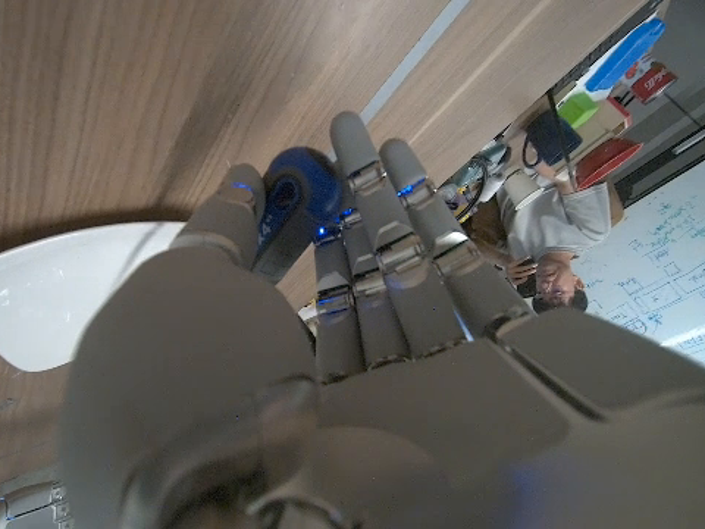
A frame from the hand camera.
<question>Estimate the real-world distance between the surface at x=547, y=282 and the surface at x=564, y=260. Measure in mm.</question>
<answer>Around 115 mm</answer>
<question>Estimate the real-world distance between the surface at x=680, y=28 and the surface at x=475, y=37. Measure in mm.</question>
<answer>Around 1896 mm</answer>
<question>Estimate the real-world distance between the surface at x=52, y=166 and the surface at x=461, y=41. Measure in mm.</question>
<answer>Around 329 mm</answer>
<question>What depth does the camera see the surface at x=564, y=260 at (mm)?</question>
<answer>Around 1530 mm</answer>
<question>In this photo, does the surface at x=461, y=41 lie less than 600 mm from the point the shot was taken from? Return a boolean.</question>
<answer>True</answer>
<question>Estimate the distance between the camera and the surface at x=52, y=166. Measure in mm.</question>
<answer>Around 184 mm</answer>
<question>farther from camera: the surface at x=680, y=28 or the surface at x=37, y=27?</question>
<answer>The surface at x=680, y=28</answer>
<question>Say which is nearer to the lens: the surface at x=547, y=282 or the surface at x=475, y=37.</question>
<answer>The surface at x=475, y=37</answer>
